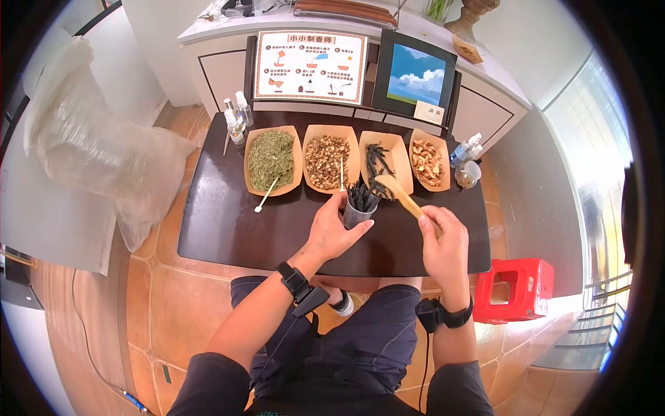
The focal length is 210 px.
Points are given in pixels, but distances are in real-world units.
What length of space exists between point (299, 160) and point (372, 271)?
13.37 inches

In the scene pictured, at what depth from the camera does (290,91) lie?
0.497 metres

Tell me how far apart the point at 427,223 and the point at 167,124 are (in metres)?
1.653

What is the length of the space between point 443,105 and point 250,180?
22.78 inches

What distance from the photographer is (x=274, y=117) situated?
0.959m

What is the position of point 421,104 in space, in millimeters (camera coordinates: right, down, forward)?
(301, -317, 488)

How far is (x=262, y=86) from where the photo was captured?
1.597ft

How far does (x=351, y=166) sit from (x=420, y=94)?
318 millimetres

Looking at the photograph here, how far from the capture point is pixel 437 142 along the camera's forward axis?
1.571 feet

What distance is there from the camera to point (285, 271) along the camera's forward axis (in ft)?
1.137

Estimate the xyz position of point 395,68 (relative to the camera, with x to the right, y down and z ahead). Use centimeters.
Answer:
(21.4, -39.6, 43.7)

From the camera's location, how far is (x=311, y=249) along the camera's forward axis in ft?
1.198

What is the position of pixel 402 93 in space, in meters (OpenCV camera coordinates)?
(0.240, -0.336, 0.477)

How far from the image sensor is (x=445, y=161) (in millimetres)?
465

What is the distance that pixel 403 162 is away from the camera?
1.489 ft

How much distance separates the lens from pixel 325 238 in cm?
36.1

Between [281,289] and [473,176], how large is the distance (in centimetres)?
51.3

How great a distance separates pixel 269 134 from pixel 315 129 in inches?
4.28
